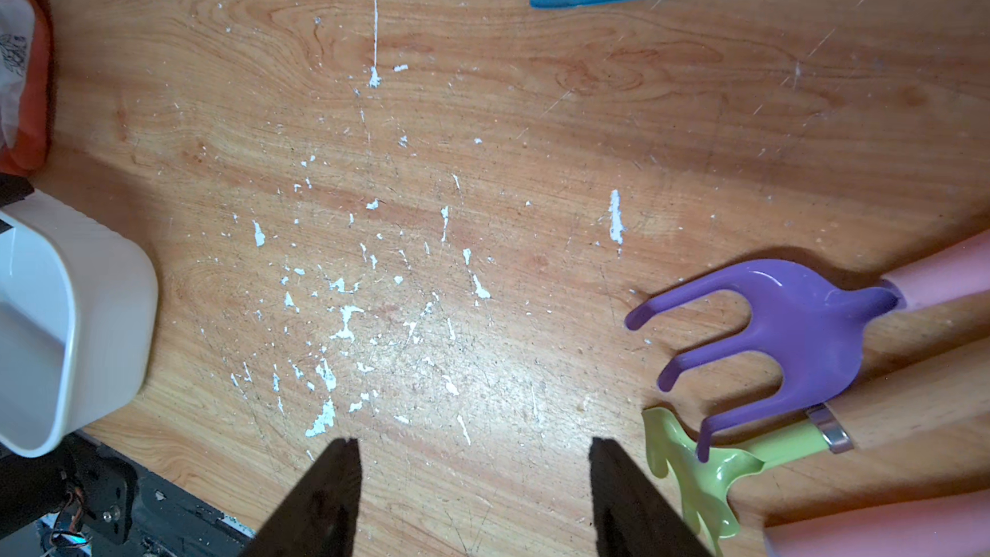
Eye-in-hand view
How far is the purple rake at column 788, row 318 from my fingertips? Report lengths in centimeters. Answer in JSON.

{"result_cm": 17.6}

